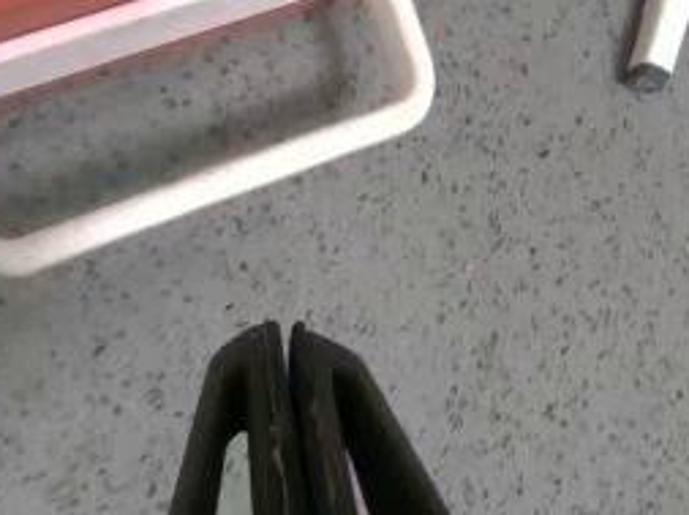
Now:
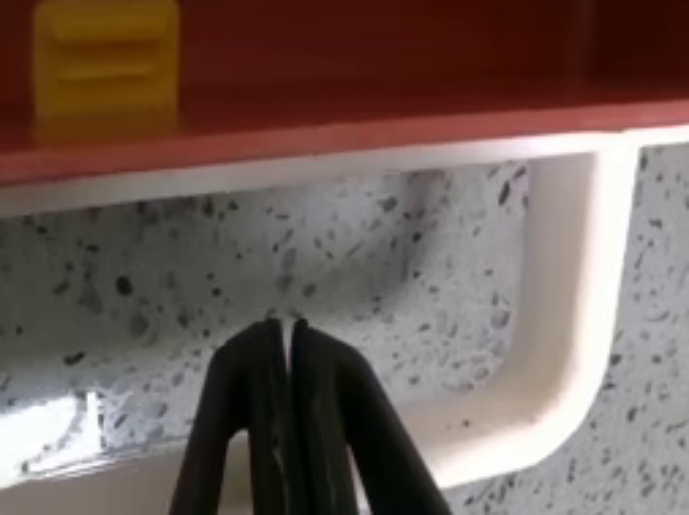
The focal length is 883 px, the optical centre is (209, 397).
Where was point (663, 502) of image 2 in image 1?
[609, 333]
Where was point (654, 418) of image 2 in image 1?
[576, 281]
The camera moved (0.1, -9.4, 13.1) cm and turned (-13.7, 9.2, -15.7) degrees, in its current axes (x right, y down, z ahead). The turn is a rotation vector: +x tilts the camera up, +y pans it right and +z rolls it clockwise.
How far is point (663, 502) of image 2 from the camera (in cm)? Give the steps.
Match in image 1: (609, 333)
Lens distortion: small
Without the rotation = (609, 333) rotated by (13.7, -9.2, 15.7) degrees = (490, 217)
Shift in y = 217 - 502 = -285 px
Pixels from centre = 217 - 397 = -180 px
Depth = (focal length * move down - pixels from centre * move ahead) / shift = (883 * (-9.4) - (-180) * 13.1) / (-285) = (-8300.2 - (-2358)) / (-285) = -5942.2 / (-285) = 20.8 cm
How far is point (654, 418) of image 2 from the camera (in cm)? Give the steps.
Match in image 1: (576, 281)
Lens distortion: small
Without the rotation = (576, 281) rotated by (13.7, -9.2, 15.7) degrees = (479, 157)
Shift in y = 157 - 418 = -261 px
Pixels from centre = 157 - 397 = -240 px
Depth = (focal length * move down - pixels from centre * move ahead) / shift = (883 * (-9.4) - (-240) * 13.1) / (-261) = (-8300.2 - (-3144)) / (-261) = -5156.2 / (-261) = 19.8 cm
